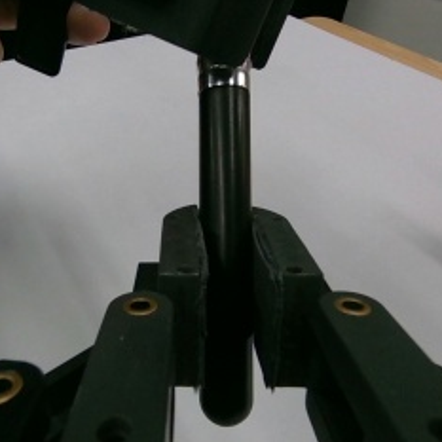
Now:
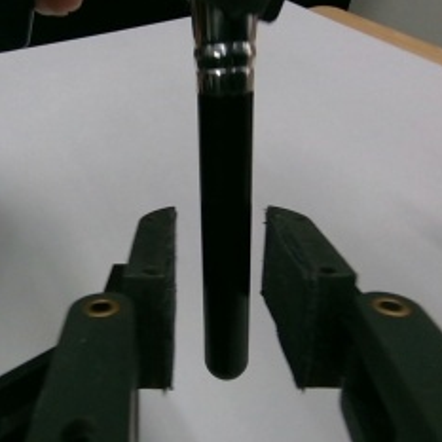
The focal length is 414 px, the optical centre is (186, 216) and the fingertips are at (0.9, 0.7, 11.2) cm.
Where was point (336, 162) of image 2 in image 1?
[328, 167]
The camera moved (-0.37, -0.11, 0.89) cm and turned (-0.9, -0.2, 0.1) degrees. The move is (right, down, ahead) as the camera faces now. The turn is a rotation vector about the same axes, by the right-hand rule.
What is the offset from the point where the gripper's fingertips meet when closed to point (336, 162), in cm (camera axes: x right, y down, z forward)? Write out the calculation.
Same point in image 1: (328, 167)
Lens distortion: small
Without the rotation = (328, 167) rotated by (0.9, 0.2, -0.1) degrees = (330, 160)
Shift in x = 330 - 336 = -6 px, too small to triangulate
Depth by eye ≈ 29.9 cm
Right of the camera = (x - centre x) * depth / focal length = (336 - 186) * 29.9 / 414 = 10.8 cm
Down from the camera = (y - centre y) * depth / focal length = (162 - 216) * 29.9 / 414 = -3.9 cm
From the fingertips = (right, down, depth) - fingertips = (10.8, -3.9, 29.9) - (0.9, 0.7, 11.2) = (9.9, -4.6, 18.7) cm
Between the fingers? no
